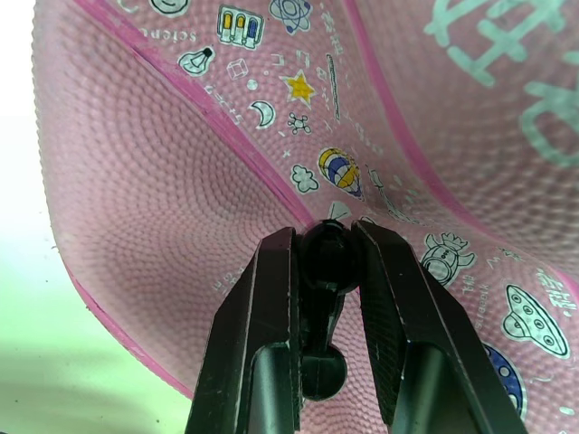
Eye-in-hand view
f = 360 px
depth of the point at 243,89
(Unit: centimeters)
About 9.2 cm
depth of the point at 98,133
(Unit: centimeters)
About 8.0 cm
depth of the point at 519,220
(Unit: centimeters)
About 6.7 cm
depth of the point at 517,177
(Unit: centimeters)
About 6.1 cm
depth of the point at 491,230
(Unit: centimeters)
About 7.8 cm
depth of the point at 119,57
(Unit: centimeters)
About 7.4 cm
